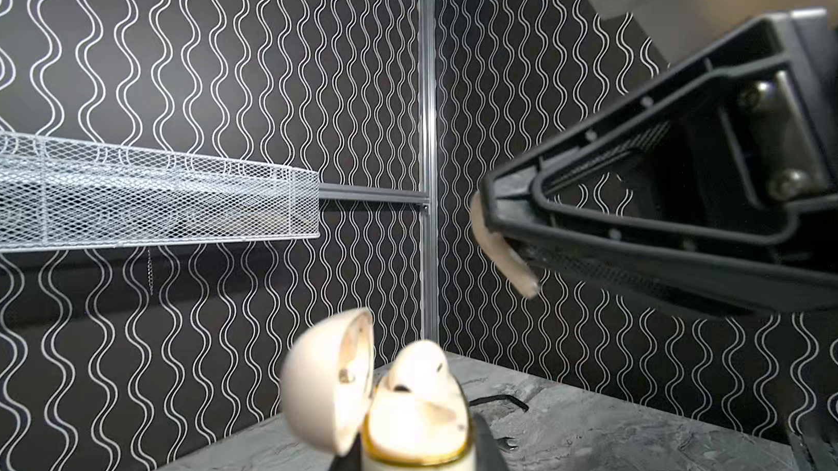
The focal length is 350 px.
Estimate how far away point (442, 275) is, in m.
1.040
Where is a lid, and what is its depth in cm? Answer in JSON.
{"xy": [326, 374], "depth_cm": 6.9}
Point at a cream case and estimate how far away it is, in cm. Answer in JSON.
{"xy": [408, 417], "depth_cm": 6.8}
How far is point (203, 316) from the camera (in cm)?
58.7
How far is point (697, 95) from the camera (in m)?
0.085
